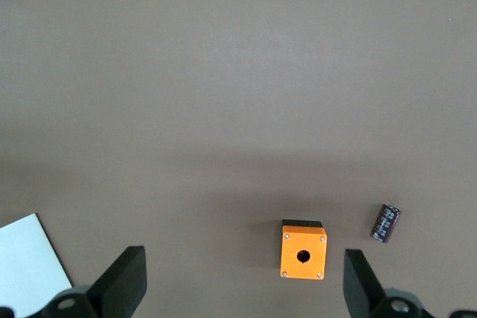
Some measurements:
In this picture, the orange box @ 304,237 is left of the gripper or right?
It's right for the orange box @ 304,237.
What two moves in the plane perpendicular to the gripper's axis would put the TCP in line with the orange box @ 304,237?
You'd move 7.0 centimetres right and 15.5 centimetres down.
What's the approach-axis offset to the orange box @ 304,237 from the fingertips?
37.7 centimetres in the pointing direction.
